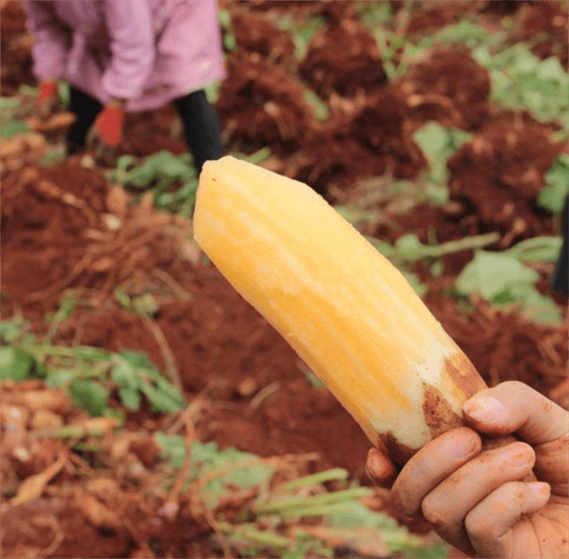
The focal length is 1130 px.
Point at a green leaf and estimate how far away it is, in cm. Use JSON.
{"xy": [507, 285], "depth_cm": 235.2}
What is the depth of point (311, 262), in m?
1.165
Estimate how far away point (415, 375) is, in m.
1.211
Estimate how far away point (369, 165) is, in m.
2.535
